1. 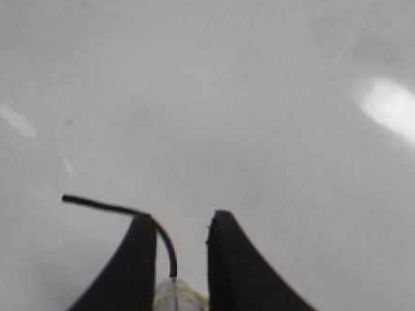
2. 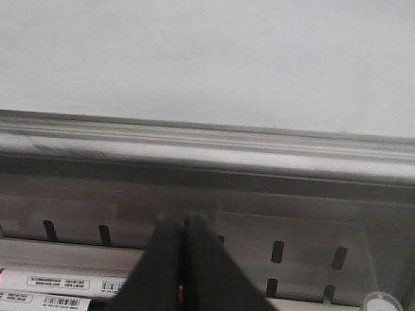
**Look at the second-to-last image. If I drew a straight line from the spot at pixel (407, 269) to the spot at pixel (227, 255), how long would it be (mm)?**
~127 mm.

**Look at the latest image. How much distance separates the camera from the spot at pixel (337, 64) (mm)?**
~209 mm.

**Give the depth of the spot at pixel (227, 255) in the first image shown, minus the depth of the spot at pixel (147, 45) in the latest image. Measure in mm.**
-119 mm.

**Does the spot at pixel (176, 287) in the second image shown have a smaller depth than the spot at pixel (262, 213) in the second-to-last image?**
Yep.

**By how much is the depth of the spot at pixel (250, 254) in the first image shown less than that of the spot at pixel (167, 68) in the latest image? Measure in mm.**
118 mm.

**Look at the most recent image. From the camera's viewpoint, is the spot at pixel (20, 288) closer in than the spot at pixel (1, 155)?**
Nope.

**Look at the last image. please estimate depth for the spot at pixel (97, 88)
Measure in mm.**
~216 mm.

